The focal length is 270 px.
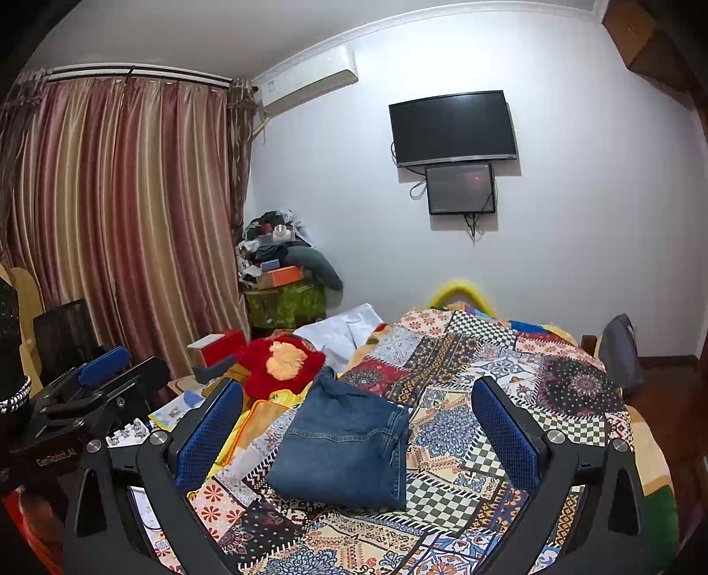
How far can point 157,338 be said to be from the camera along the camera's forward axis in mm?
1383

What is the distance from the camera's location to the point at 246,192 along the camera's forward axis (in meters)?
2.190

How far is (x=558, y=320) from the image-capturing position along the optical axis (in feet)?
4.500

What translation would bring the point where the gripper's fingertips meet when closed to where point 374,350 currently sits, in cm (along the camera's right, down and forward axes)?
(5.4, 13.2, 72.6)

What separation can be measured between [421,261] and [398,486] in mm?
1525

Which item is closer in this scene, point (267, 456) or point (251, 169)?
point (267, 456)

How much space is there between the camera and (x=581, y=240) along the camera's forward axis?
1177mm

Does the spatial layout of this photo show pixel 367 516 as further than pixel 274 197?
No

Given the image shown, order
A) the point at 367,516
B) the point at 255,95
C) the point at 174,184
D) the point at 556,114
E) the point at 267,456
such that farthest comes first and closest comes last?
the point at 255,95 → the point at 174,184 → the point at 556,114 → the point at 267,456 → the point at 367,516

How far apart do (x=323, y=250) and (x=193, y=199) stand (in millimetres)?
1095

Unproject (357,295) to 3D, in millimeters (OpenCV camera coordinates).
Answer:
(0, -20, 2032)

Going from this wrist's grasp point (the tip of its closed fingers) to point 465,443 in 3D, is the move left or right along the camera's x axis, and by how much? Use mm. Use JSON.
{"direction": "right", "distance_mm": 204}

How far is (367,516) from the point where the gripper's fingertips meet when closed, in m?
0.357

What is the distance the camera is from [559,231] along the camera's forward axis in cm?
123.6

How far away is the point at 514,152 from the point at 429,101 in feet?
1.984

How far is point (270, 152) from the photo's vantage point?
2053 millimetres

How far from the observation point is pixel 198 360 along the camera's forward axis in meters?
1.155

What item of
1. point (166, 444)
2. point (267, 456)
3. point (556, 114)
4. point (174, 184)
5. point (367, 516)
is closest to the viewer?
point (166, 444)

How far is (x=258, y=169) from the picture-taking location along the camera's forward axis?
2167mm

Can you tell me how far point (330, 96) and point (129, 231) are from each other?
1.714 metres

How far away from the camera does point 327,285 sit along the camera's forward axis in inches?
79.69

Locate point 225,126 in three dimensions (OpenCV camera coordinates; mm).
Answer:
(-1135, -1484, 1811)

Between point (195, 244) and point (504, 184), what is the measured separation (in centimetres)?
206.9

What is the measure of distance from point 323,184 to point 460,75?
1.280m

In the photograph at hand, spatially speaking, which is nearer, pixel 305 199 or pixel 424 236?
pixel 424 236

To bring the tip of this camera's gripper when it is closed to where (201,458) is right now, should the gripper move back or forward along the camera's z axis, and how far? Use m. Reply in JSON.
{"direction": "back", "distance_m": 0.054}

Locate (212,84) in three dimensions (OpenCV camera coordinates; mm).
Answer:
(-1292, -1900, 1601)
